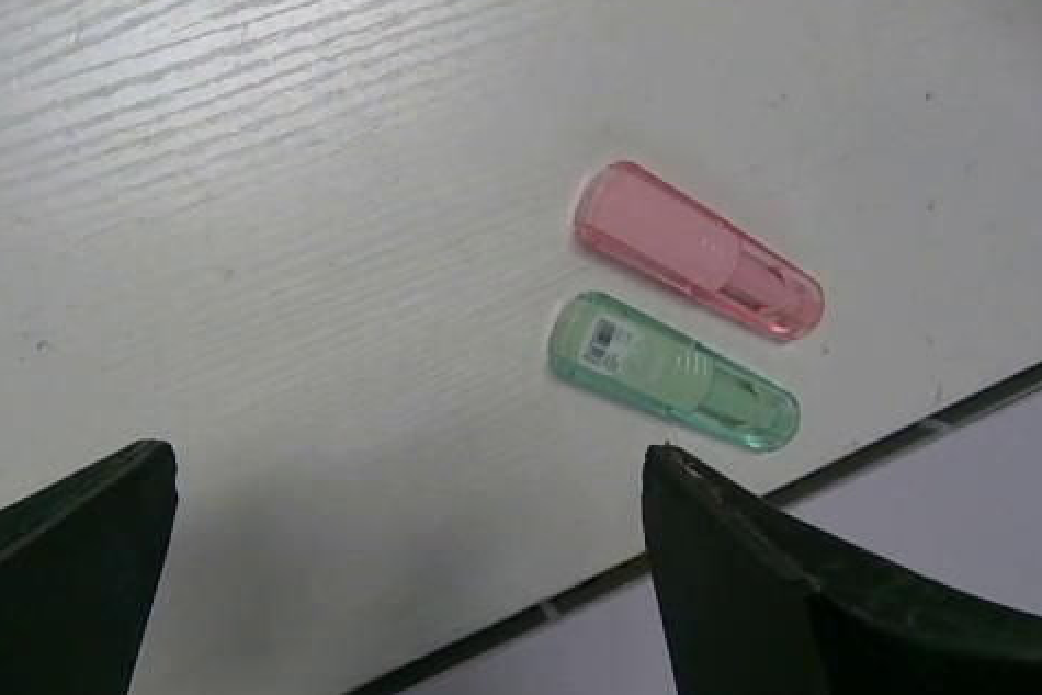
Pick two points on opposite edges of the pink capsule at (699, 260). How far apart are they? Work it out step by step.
Physical size ≈ 2.4 cm
Opposite edges: (684, 292), (721, 219)
Apparent size = sqrt((721 - 684)^2 + (292 - 219)^2) = 82 px
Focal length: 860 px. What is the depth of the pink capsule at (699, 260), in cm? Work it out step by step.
Depth = focal length * physical size / apparent size = 860 * 2.4 / 82 = 25.2 cm
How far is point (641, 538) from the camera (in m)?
0.279
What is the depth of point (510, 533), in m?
0.271
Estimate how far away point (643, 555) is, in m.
0.281
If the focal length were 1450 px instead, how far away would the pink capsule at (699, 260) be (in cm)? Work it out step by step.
Depth = focal length * physical size / apparent size = 1450 * 2.4 / 82 = 42.4 cm
